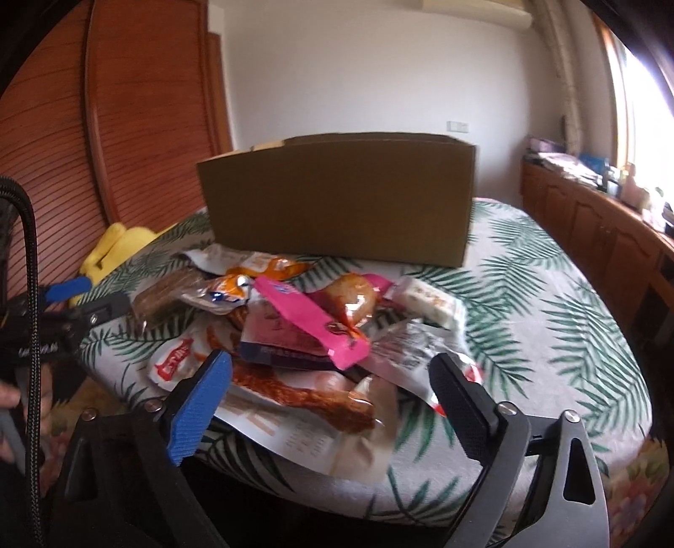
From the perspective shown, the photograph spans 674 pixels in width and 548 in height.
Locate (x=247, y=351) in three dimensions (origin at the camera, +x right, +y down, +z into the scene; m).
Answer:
(-0.047, 0.041, 0.140)

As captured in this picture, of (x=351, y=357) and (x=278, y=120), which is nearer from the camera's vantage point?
(x=351, y=357)

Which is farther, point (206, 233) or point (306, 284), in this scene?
point (206, 233)

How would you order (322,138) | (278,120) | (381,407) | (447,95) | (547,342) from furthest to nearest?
(278,120), (447,95), (322,138), (547,342), (381,407)

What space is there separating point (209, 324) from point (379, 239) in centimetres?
17.2

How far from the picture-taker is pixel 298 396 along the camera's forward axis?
124 mm

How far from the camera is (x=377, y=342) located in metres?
0.162

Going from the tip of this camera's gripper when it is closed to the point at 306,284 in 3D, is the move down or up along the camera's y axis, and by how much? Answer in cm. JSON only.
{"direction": "up", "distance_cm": 3.3}

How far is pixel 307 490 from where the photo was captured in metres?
0.096

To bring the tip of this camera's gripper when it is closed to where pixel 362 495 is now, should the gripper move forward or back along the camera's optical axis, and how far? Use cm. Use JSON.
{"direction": "back", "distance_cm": 3.9}

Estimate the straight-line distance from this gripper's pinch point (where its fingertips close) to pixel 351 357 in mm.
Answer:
11

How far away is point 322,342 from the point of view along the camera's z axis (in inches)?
4.86

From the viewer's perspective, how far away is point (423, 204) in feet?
0.700

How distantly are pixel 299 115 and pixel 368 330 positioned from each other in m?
2.165

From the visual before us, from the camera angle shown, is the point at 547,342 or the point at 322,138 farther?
the point at 322,138

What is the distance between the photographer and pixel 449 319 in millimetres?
168

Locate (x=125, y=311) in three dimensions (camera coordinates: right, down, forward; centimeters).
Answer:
(-15.3, 2.3, 14.9)

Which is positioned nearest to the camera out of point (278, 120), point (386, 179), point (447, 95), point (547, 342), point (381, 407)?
point (381, 407)

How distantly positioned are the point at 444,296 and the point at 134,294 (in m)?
0.336

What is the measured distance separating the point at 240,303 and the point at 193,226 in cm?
33.5

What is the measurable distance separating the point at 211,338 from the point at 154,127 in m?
1.077

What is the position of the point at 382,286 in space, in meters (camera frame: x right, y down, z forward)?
(0.042, 0.005, 0.208)

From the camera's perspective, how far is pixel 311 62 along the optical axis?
1.527 meters

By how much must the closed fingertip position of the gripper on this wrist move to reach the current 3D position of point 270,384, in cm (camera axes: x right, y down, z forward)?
(-3.4, 2.2, 0.5)

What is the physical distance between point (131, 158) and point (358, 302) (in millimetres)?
1021

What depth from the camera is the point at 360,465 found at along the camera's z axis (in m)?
0.095

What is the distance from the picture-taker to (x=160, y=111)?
2.417 feet
